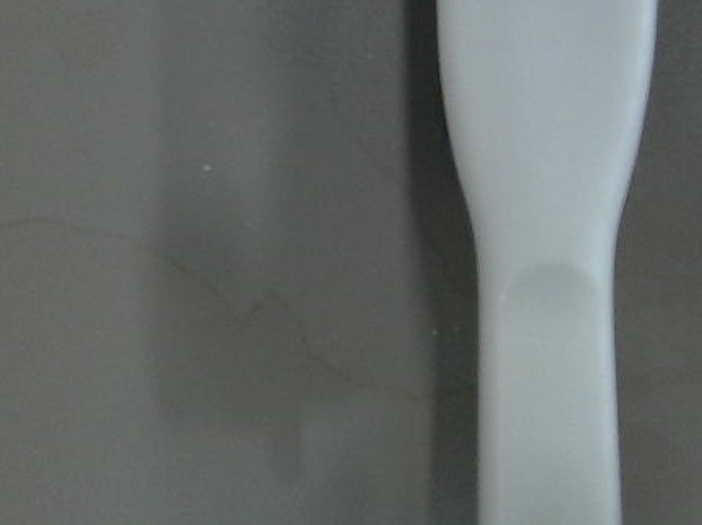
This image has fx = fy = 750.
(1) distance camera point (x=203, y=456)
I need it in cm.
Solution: 20.3
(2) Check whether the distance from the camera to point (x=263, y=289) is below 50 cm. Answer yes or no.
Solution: Yes.
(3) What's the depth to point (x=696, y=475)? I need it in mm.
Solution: 192
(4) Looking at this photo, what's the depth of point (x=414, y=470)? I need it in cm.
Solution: 19.9
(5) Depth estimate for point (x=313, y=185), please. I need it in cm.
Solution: 18.7
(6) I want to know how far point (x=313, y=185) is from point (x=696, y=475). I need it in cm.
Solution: 12.4
